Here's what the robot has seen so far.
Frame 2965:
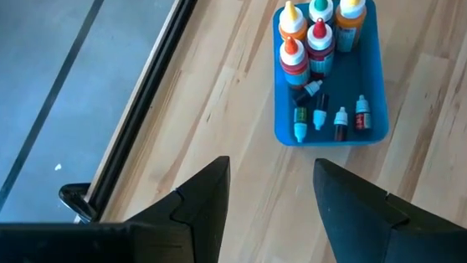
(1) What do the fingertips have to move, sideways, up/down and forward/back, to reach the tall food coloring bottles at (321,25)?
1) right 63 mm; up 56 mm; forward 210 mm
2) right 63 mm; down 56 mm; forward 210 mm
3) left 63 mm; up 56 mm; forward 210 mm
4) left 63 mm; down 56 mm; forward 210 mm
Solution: 1)
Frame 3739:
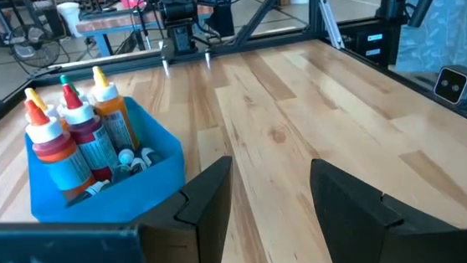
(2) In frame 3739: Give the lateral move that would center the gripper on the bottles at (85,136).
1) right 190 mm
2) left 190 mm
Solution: 2)
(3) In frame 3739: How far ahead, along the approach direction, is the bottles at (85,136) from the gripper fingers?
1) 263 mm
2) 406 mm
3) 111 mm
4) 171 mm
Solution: 4)
